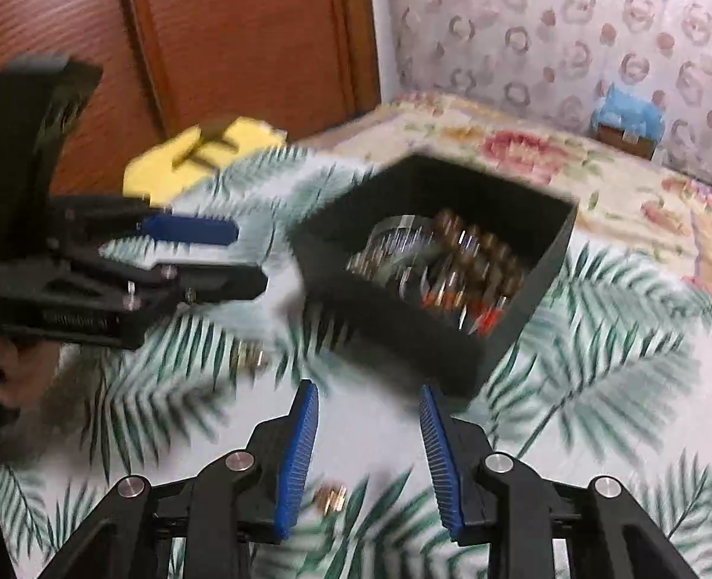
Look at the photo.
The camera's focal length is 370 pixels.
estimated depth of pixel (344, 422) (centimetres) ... 17.9
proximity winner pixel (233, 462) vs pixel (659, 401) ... pixel (233, 462)
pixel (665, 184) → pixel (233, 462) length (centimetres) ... 128.2
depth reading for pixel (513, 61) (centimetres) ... 155.7
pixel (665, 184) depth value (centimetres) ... 80.6
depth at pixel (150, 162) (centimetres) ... 59.1
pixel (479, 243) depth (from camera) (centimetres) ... 23.1
